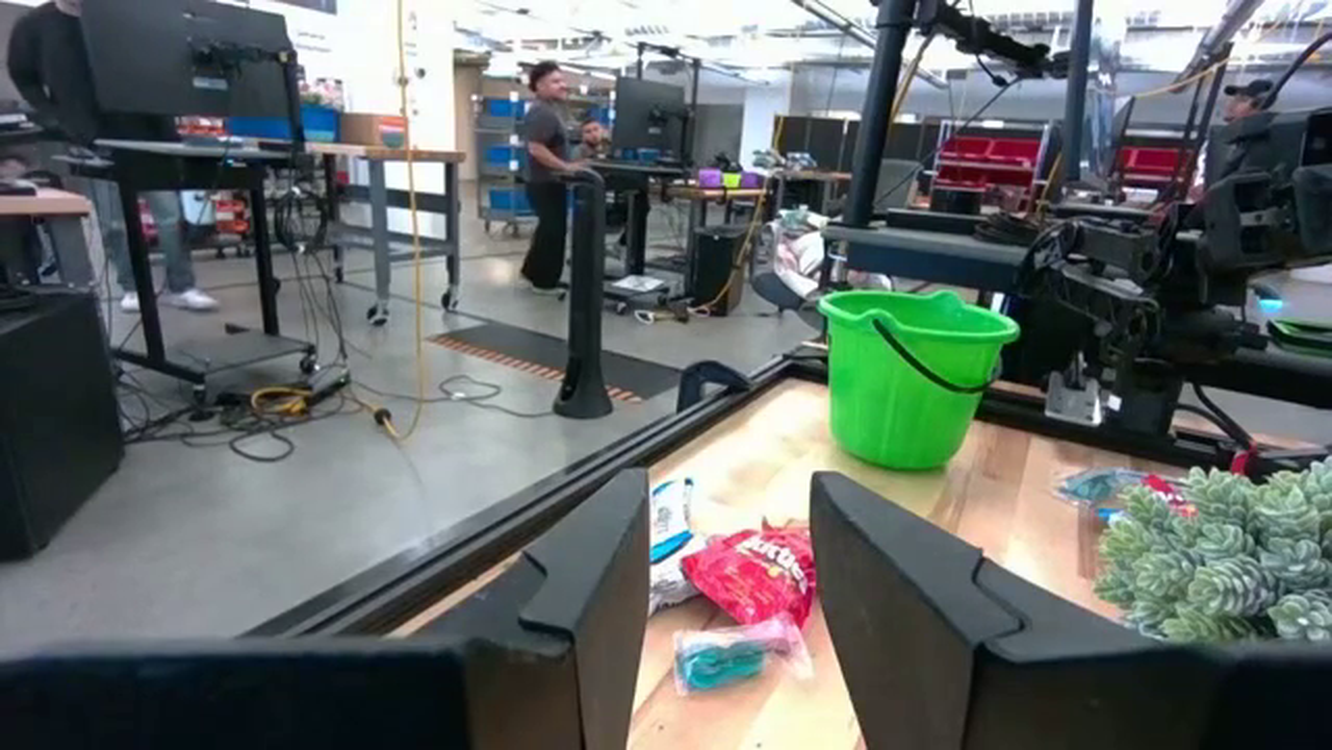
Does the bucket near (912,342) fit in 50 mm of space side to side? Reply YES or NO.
NO
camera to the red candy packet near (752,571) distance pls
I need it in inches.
15.1 in
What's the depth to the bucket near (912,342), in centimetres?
51.9 cm
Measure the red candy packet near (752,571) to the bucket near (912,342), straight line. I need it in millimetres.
239 mm
